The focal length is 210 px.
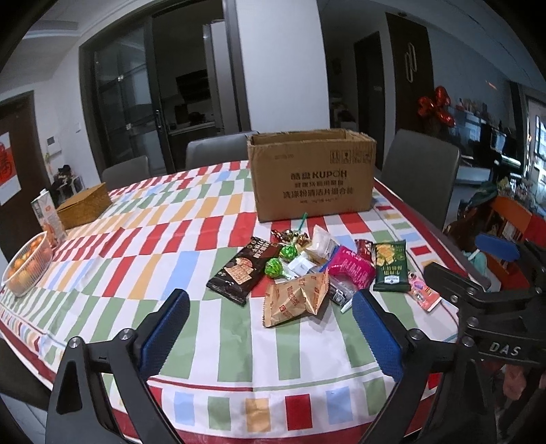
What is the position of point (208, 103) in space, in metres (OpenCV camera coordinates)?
(-1.082, -2.248, 3.055)

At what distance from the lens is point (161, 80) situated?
2.615 metres

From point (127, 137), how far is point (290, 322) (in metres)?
2.071

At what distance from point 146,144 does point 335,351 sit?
201.8cm

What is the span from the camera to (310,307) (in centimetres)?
21.5

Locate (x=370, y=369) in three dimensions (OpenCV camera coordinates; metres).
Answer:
(0.100, 0.138, 0.160)

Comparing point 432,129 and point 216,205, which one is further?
point 432,129

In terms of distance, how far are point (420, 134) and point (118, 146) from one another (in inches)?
89.84

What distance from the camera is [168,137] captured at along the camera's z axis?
152.0 cm

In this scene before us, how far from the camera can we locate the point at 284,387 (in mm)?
162

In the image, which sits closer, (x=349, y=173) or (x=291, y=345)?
(x=291, y=345)

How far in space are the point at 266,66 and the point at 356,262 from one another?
151.5 cm

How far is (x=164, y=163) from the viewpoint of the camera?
5.316 ft

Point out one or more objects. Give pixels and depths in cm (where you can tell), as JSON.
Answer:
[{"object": "open brown cardboard box", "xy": [312, 178], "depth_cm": 35.7}, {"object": "bench", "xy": [25, 364]}]

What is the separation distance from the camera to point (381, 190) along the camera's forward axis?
0.488 m

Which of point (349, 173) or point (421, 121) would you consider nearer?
point (349, 173)

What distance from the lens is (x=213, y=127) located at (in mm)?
3120

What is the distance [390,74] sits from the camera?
1715 mm
